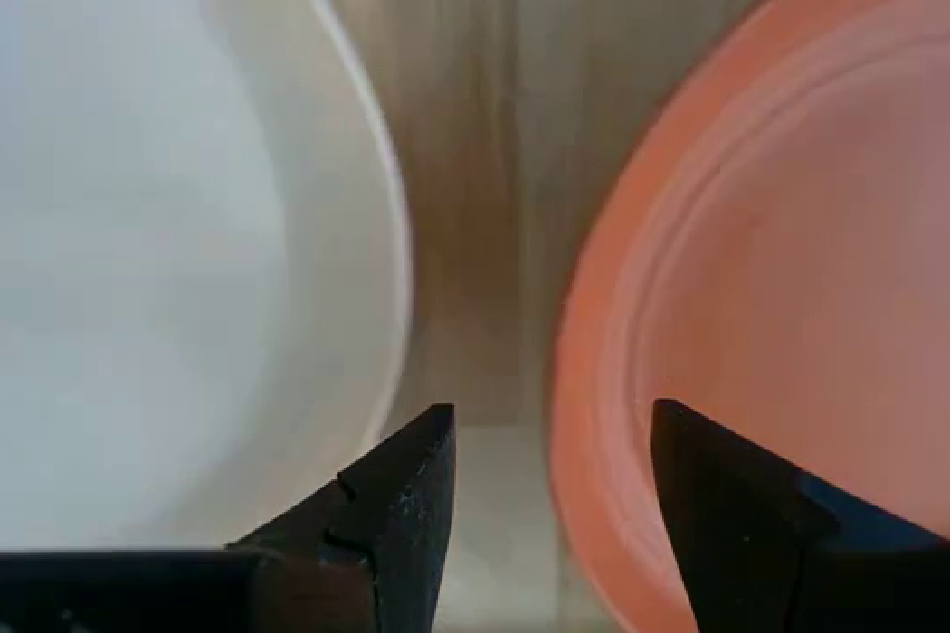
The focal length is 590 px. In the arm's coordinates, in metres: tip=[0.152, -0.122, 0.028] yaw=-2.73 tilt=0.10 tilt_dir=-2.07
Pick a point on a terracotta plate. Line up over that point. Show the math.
Terracotta plate: at (815, 272)
Going straight down, the gripper lands at: (528, 349)
Error right in the image ~ 0.069 m
Error up in the image ~ 0.020 m
Image right, in the arm's axes = (cos(yaw), sin(yaw)) = (cos(-2.73), sin(-2.73)) = (-0.916, -0.400)
Image up, in the arm's axes = (-sin(yaw), cos(yaw)) = (0.400, -0.916)
Move = error right * image right + error up * image up = 0.069 * (-0.916, -0.400) + 0.020 * (0.400, -0.916) = (-0.055, -0.046) m
New position = tip + move = (0.152, -0.122) + (-0.055, -0.046) = (0.097, -0.168) m
Distance to move = sqrt((-0.055)**2 + (-0.046)**2) = 0.072 m
Already lined up (within 0.02 m)? 0.072 >= 0.02, so no
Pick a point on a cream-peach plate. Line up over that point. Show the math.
Cream-peach plate: at (93, 272)
Going straight down, the gripper lands at: (528, 349)
Error right in the image ~ -0.102 m
Error up in the image ~ 0.022 m
Image right, in the arm's axes = (cos(yaw), sin(yaw)) = (cos(-2.73), sin(-2.73)) = (-0.916, -0.400)
Image up, in the arm's axes = (-sin(yaw), cos(yaw)) = (0.400, -0.916)
Move = error right * image right + error up * image up = -0.102 * (-0.916, -0.400) + 0.022 * (0.400, -0.916) = (0.102, 0.021) m
New position = tip + move = (0.152, -0.122) + (0.102, 0.021) = (0.254, -0.101) m
Distance to move = sqrt(0.102**2 + 0.021**2) = 0.104 m
Already lined up (within 0.02 m)? 0.104 >= 0.02, so no
